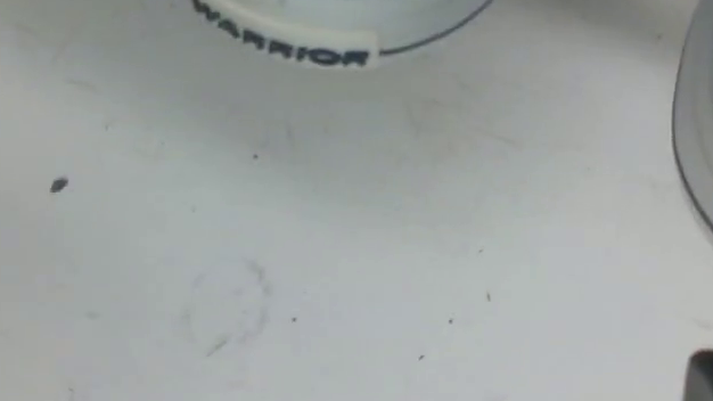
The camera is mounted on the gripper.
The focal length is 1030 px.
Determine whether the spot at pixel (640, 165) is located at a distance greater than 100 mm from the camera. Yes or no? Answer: Yes
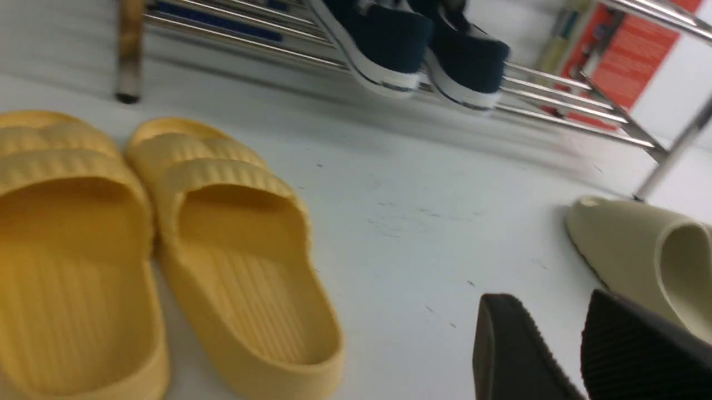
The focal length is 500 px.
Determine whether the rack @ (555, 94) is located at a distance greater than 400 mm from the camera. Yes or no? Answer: Yes
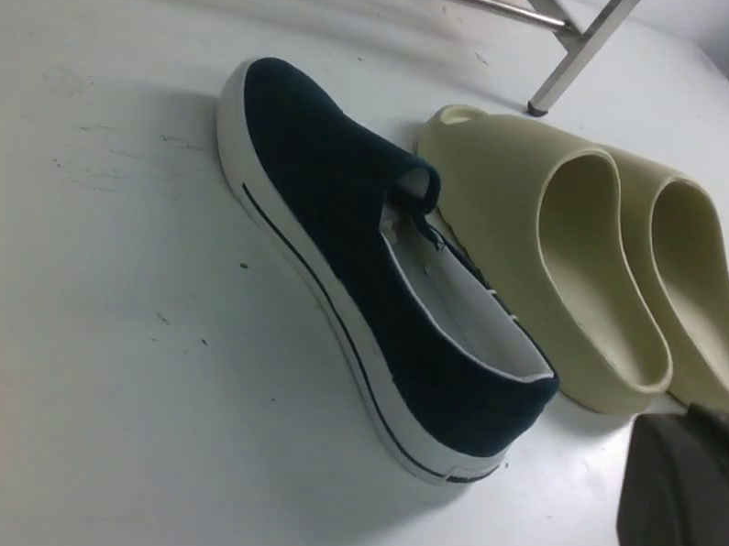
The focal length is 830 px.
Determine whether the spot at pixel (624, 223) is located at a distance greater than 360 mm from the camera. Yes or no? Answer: Yes
